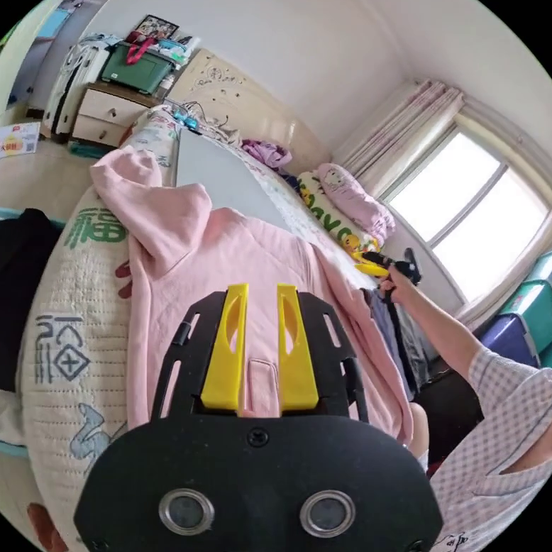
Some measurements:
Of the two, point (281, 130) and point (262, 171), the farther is point (281, 130).
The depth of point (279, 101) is 5.9 feet.
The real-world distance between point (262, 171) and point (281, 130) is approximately 3.4 feet.
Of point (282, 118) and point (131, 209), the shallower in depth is point (131, 209).
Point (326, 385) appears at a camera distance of 0.2 feet.
